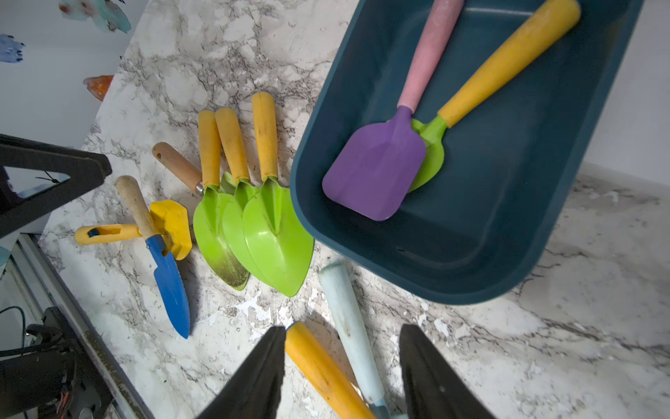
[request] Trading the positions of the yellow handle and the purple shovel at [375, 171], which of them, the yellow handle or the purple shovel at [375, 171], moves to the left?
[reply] the yellow handle
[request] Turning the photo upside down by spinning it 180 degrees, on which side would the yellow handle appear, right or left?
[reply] left
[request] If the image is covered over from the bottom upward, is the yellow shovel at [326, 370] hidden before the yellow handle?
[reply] yes
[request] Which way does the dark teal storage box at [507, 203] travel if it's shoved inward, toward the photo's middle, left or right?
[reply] left
